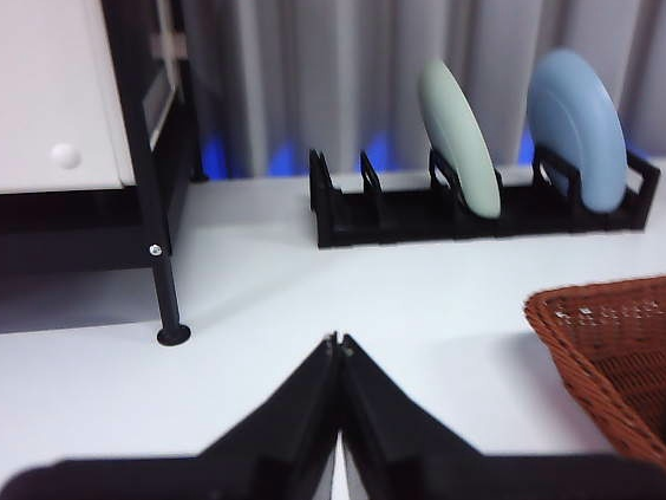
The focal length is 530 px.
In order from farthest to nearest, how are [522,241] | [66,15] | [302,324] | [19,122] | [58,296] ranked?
[522,241] → [58,296] → [302,324] → [19,122] → [66,15]

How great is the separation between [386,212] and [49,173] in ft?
1.248

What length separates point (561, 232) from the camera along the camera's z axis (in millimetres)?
648

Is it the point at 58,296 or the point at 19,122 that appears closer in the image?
the point at 19,122

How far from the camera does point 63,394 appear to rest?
0.424 metres

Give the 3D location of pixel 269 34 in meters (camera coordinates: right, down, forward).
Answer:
(-0.087, -0.296, 0.738)

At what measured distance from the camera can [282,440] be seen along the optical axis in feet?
0.269

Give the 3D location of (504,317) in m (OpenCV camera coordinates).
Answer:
(0.162, 0.064, 0.506)

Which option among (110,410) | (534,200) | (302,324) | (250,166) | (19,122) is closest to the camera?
(19,122)

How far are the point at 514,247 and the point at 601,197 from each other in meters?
0.114

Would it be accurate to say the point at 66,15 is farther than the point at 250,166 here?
No

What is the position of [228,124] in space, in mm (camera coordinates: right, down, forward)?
(-156, -187, 801)

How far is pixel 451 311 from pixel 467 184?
0.157m

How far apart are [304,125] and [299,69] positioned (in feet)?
0.267

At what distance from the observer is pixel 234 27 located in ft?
2.385

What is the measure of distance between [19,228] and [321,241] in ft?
1.016

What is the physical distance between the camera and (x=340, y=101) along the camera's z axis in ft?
2.560

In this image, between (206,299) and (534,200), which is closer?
(206,299)

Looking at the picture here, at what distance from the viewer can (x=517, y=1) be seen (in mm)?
753

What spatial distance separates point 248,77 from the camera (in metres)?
0.749

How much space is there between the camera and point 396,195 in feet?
2.292

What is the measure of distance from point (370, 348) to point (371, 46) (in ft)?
1.593

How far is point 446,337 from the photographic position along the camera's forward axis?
0.482 meters
